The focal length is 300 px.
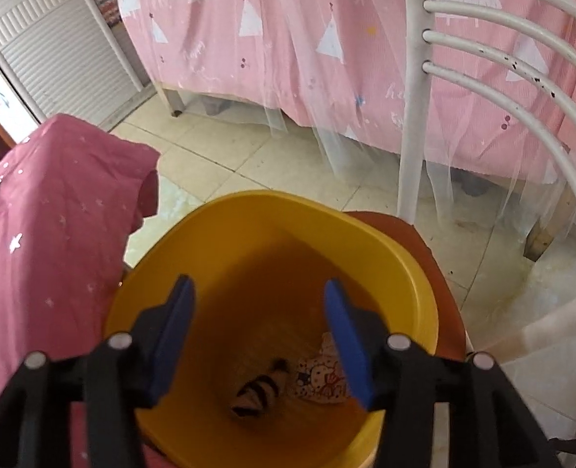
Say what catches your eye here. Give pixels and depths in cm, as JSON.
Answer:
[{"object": "black-and-white striped scrap", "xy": [254, 394], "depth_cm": 32.2}, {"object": "white patterned wrapper", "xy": [320, 381], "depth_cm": 33.9}, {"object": "pink starred cloth", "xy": [34, 222], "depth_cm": 14.2}, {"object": "yellow bin", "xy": [269, 203], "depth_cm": 25.8}]

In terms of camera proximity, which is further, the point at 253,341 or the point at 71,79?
the point at 71,79

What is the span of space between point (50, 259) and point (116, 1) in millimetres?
2279

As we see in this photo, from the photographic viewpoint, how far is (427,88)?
0.951 ft

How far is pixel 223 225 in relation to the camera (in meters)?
0.28

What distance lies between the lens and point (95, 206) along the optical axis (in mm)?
221

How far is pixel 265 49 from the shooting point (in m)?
0.87

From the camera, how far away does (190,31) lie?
3.237ft

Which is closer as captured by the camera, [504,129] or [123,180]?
[123,180]

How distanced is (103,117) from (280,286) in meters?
2.12

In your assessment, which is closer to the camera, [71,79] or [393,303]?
[393,303]

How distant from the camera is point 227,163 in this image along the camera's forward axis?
1.29 metres

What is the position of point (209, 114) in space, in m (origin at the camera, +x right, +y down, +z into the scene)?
(-0.434, -0.663, 1.550)

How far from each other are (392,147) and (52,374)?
34.79 inches

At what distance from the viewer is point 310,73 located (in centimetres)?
80.7

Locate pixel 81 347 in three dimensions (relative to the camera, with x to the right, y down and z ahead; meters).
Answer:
(-0.113, 0.067, 0.131)

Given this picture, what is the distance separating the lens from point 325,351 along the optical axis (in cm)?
36.1

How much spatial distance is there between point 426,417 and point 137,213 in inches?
14.78
